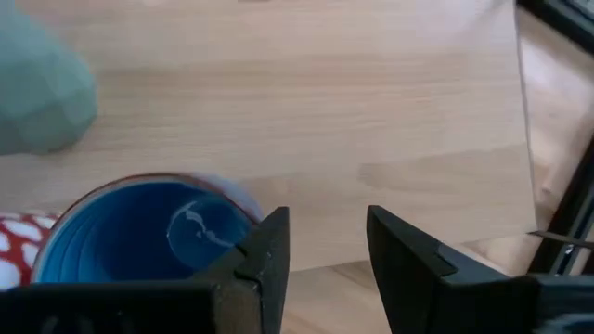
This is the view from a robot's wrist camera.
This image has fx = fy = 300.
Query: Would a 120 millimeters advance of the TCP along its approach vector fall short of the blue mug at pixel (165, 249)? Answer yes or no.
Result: No
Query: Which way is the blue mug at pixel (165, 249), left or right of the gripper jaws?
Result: left
